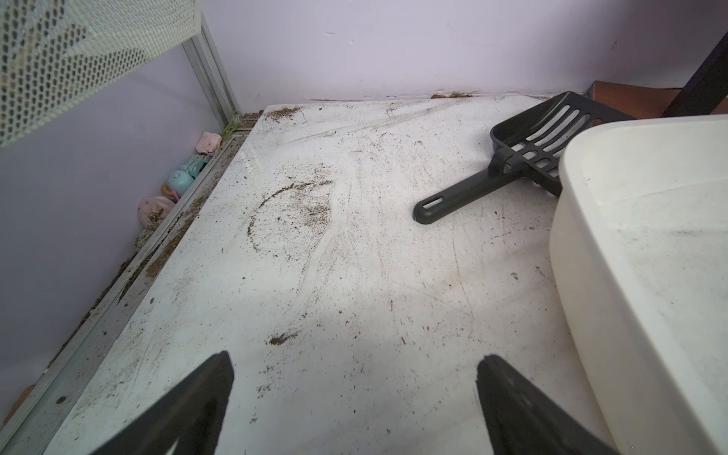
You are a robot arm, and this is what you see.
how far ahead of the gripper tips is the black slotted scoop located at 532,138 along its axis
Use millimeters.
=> The black slotted scoop located at 532,138 is 250 mm ahead.
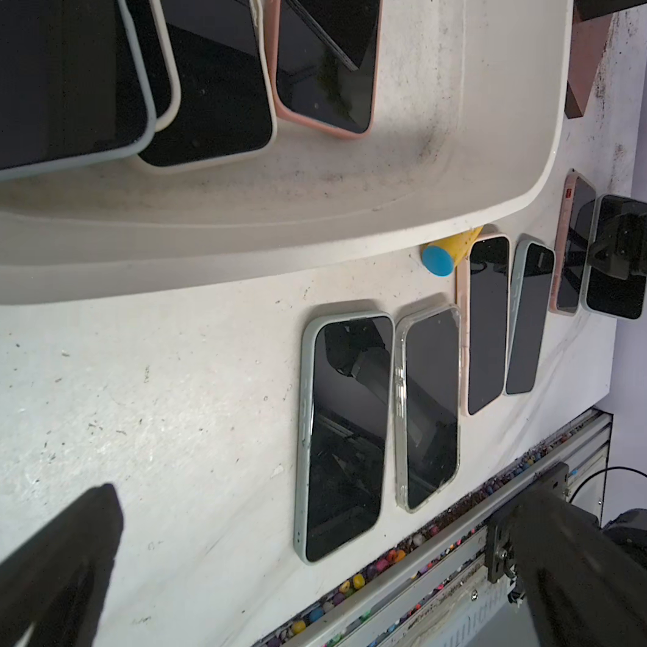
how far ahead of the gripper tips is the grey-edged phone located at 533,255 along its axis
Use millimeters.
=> The grey-edged phone located at 533,255 is 329 mm ahead.
